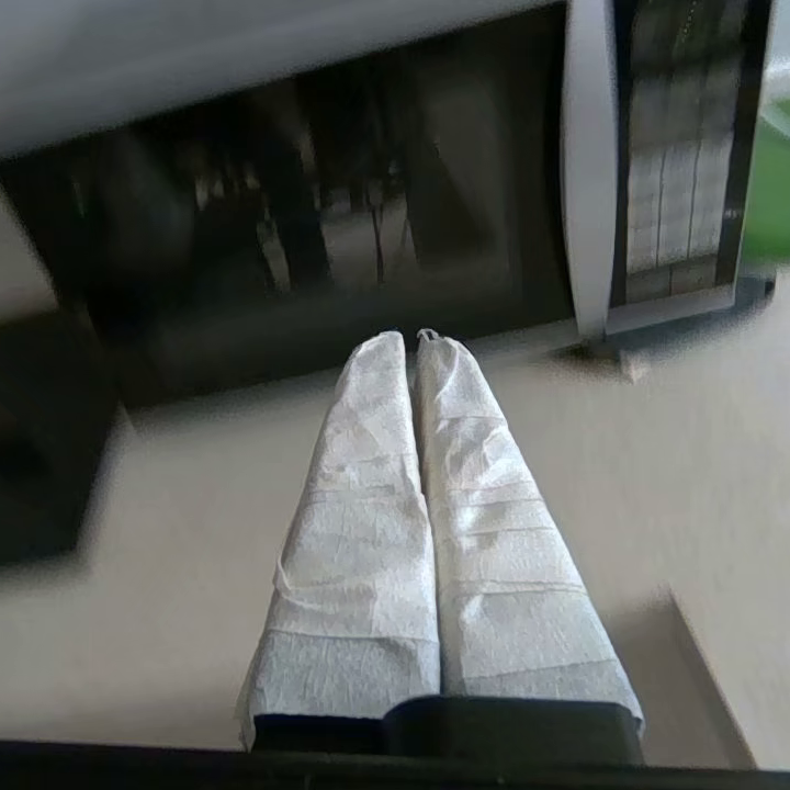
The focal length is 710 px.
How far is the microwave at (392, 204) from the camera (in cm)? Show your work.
Actual size ≈ 50.0 cm
Endpoints: (7, 204), (744, 204)
Size in pixels = 744 − 7 = 737 px
Depth = focal length × actual size ÷ size in pixels = 710 × 50.0 ÷ 737 = 48.2 cm
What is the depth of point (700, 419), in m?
0.485
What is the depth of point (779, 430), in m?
0.462
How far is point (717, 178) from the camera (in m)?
0.468
